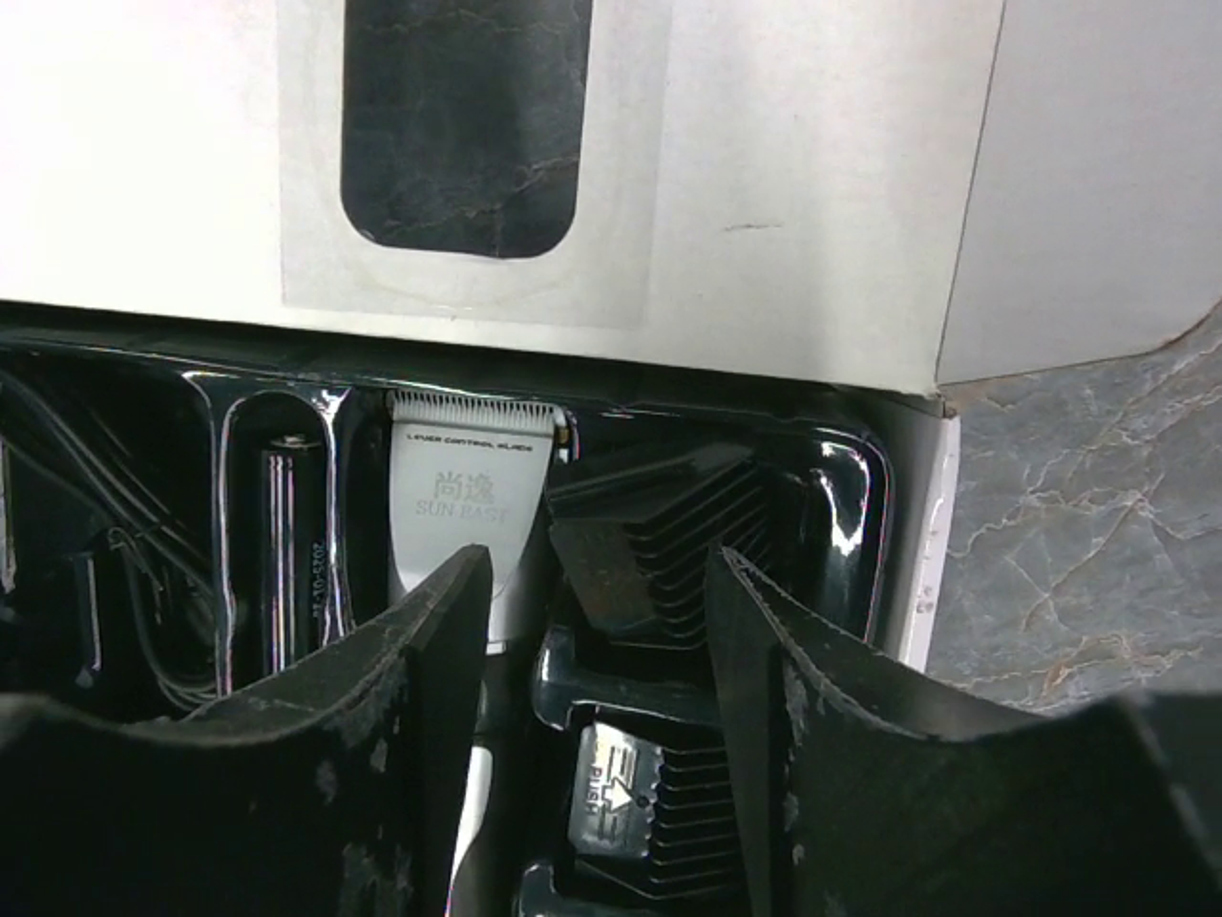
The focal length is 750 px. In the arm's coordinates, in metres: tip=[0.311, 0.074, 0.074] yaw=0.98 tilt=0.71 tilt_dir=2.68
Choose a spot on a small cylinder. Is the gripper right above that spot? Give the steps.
Small cylinder: at (291, 463)
Going straight down, the gripper lands at: (601, 556)
Offset right in the image ~ -0.069 m
Offset up in the image ~ 0.018 m
Image right, in the arm's axes = (cos(yaw), sin(yaw)) = (cos(0.98), sin(0.98)) = (0.557, 0.830)
Image up, in the arm's axes = (-sin(yaw), cos(yaw)) = (-0.830, 0.557)
Move = offset right * image right + offset up * image up = -0.069 * (0.557, 0.830) + 0.018 * (-0.830, 0.557) = (-0.053, -0.047) m
New position = tip + move = (0.311, 0.074) + (-0.053, -0.047) = (0.258, 0.027) m
Distance to move = sqrt((-0.053)**2 + (-0.047)**2) = 0.071 m
Lined up (within 0.02 m)? 0.071 >= 0.02, so no
